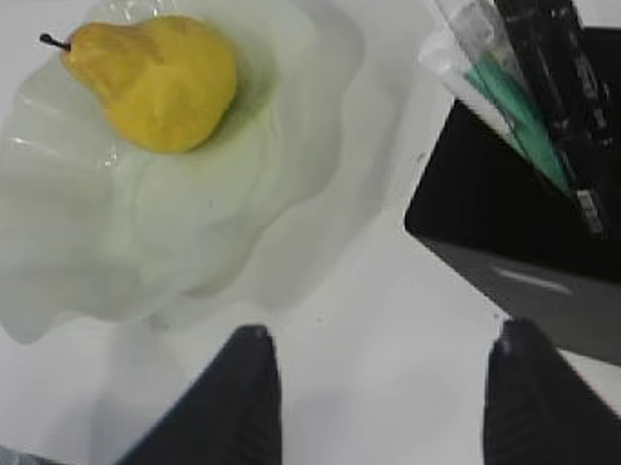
lateral correction for the yellow pear	Left
remaining fingertip advance to the yellow pear	32.7 centimeters
